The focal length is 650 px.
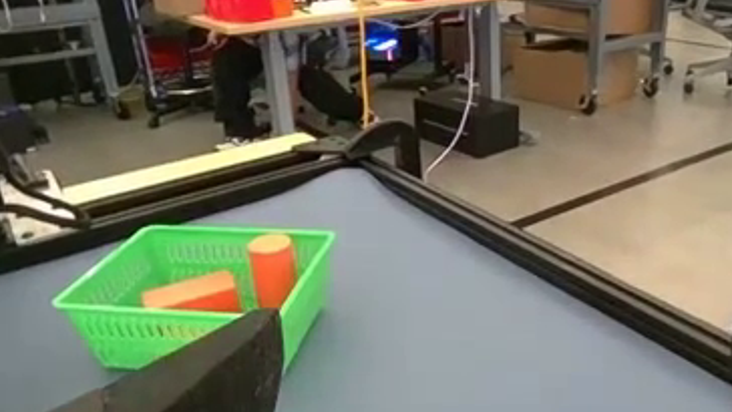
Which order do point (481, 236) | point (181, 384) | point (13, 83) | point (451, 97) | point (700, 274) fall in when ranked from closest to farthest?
point (181, 384), point (481, 236), point (700, 274), point (451, 97), point (13, 83)

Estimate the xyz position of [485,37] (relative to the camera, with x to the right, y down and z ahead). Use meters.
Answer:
(0.612, -0.856, 3.256)

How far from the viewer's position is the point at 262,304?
462mm

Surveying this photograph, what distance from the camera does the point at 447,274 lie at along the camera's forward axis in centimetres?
51.0

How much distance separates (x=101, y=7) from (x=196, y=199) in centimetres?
372.1

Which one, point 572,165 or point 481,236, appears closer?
point 481,236

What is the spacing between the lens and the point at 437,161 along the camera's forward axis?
308.6 centimetres

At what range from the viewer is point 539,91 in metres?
3.795

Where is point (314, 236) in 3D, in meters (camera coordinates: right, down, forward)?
(-0.035, 0.022, 0.466)

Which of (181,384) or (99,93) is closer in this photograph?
(181,384)

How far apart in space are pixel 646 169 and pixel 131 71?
301.0cm

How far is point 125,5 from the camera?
380.7 cm

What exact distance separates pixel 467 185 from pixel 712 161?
45.42 inches

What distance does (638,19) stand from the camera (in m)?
3.463

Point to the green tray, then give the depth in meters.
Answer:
(135, 328), 0.409 meters

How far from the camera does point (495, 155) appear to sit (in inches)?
123.00

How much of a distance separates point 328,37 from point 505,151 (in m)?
1.017

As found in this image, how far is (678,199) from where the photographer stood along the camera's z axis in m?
2.485
